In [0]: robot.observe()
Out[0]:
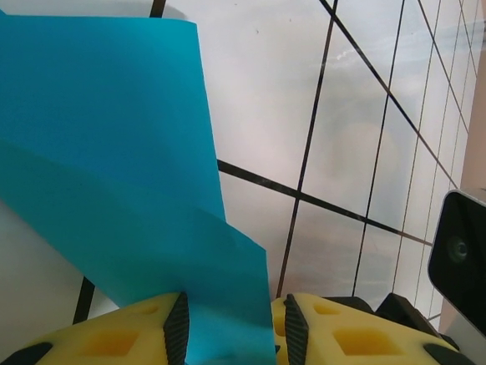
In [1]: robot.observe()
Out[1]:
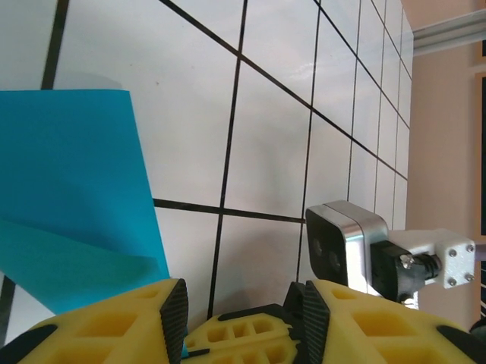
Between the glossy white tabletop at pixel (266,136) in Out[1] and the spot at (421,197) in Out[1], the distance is 51.7 cm.
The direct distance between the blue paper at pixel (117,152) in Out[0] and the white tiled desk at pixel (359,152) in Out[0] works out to 17.6 cm.
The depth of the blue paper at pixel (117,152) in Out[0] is 8.9 cm.
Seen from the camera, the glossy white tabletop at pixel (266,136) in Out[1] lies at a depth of 21.5 cm.
